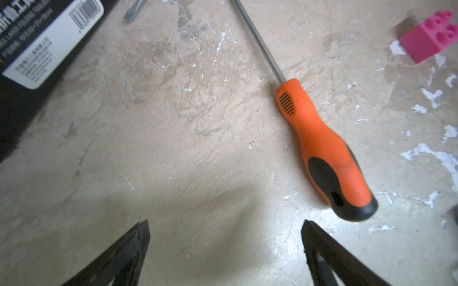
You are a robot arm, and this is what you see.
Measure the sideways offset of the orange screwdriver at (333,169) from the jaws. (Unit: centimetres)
7.2 centimetres right or so.
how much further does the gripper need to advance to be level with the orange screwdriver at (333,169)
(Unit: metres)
0.027 metres forward.
